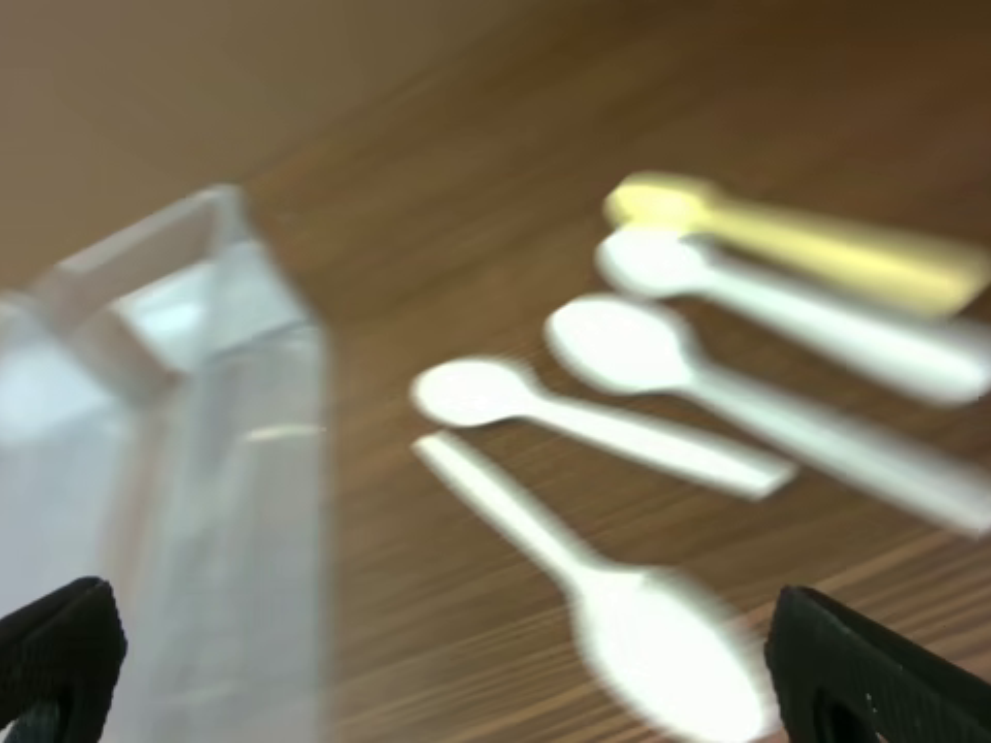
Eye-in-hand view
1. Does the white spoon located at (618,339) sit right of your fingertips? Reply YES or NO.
YES
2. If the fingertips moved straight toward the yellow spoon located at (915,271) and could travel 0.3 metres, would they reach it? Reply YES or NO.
YES
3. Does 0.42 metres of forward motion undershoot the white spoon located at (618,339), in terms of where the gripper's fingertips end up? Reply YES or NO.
NO
